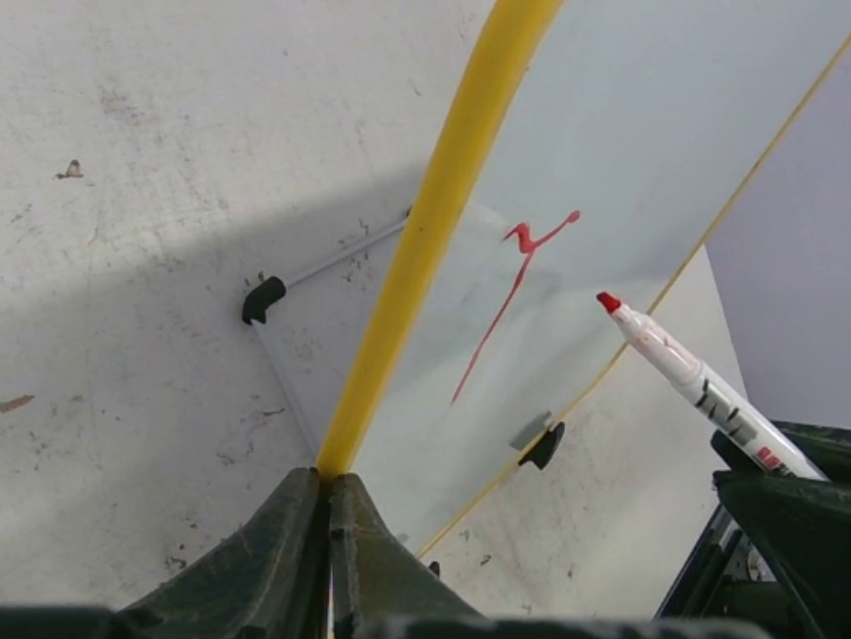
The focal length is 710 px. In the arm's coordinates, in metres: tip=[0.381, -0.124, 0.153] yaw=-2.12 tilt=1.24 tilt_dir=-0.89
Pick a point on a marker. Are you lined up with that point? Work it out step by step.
Marker: at (702, 386)
Spot straight below the gripper: (53, 511)
Error right in the image ≈ 0.088 m
Error up in the image ≈ 0.029 m
Image right, in the arm's axes = (cos(yaw), sin(yaw)) = (cos(-2.12), sin(-2.12)) = (-0.522, -0.853)
Image up, in the arm's axes = (-sin(yaw), cos(yaw)) = (0.853, -0.522)
Move = error right × image right + error up × image up = 0.088 × (-0.522, -0.853) + 0.029 × (0.853, -0.522) = (-0.021, -0.090) m
New position = tip + move = (0.381, -0.124) + (-0.021, -0.090) = (0.360, -0.214) m
Distance to move = √((-0.021)² + (-0.090)²) = 0.092 m
Lined up (within 0.02 m)? 0.092 ≥ 0.02, so no
